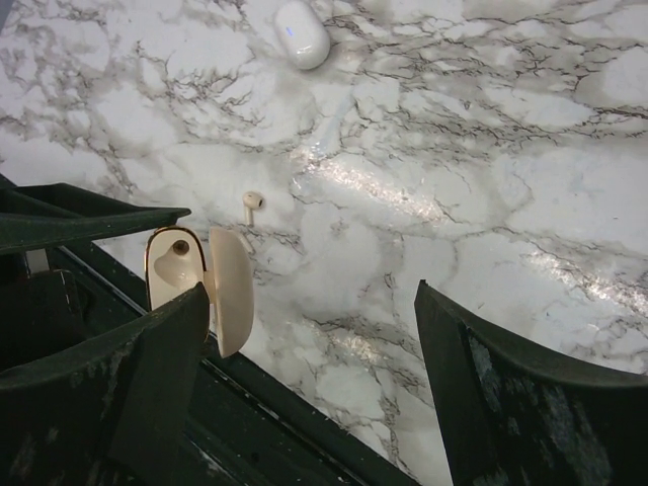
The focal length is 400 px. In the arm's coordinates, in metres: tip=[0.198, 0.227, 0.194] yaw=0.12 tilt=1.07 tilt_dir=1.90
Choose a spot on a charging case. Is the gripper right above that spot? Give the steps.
Charging case: pixel (302, 34)
Where the gripper would land: (397, 302)
Error right in the image ≈ -0.068 m
Error up in the image ≈ 0.229 m
Image right, in the arm's axes = (cos(yaw), sin(yaw)) = (cos(0.12), sin(0.12)) = (0.993, 0.120)
Image up, in the arm's axes = (-sin(yaw), cos(yaw)) = (-0.120, 0.993)
Move = error right × image right + error up × image up = -0.068 × (0.993, 0.120) + 0.229 × (-0.120, 0.993) = (-0.095, 0.219) m
Target = tip + move = (0.198, 0.227) + (-0.095, 0.219) = (0.103, 0.446) m
Distance to move = √((-0.095)² + 0.219²) = 0.239 m
Lined up (within 0.02 m)? 0.239 ≥ 0.02, so no
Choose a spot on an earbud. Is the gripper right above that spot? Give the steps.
Earbud: pixel (253, 199)
Where the gripper would land: (397, 302)
Error right in the image ≈ -0.124 m
Error up in the image ≈ 0.092 m
Image right, in the arm's axes = (cos(yaw), sin(yaw)) = (cos(0.12), sin(0.12)) = (0.993, 0.120)
Image up, in the arm's axes = (-sin(yaw), cos(yaw)) = (-0.120, 0.993)
Move = error right × image right + error up × image up = -0.124 × (0.993, 0.120) + 0.092 × (-0.120, 0.993) = (-0.134, 0.076) m
Target = tip + move = (0.198, 0.227) + (-0.134, 0.076) = (0.064, 0.303) m
Distance to move = √((-0.134)² + 0.076²) = 0.154 m
Lined up (within 0.02 m)? 0.154 ≥ 0.02, so no
